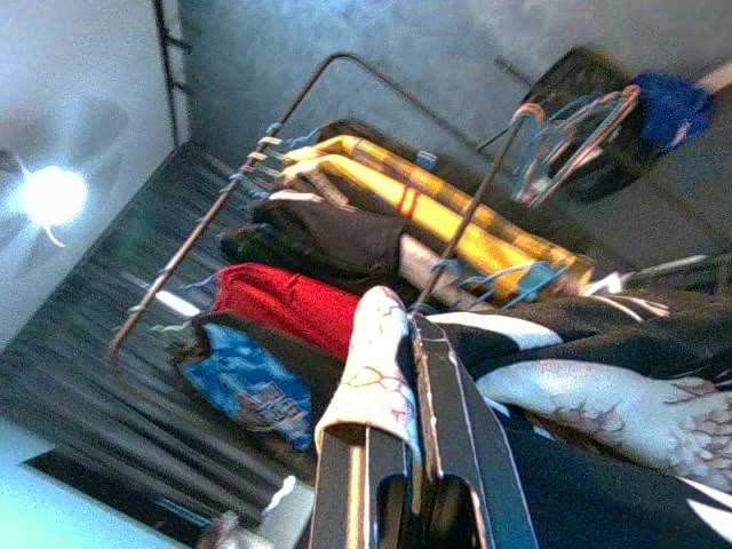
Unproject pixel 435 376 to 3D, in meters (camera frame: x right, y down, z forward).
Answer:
(0.012, 0.019, 0.081)

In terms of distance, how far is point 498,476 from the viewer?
6.5 centimetres

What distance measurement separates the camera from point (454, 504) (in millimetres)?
64

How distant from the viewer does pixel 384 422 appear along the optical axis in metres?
0.07

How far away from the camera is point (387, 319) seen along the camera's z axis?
0.10m

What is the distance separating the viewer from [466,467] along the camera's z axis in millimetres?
64

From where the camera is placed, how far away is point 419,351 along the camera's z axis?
9.0cm

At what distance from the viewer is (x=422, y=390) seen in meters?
0.08

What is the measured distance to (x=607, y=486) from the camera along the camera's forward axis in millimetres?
100

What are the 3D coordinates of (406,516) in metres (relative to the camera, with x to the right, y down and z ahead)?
(0.006, 0.036, 0.066)

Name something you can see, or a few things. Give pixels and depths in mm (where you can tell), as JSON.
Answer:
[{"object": "rack", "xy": [206, 222]}, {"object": "cloth", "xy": [373, 365], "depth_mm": 83}]

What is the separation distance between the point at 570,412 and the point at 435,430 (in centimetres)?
6.2
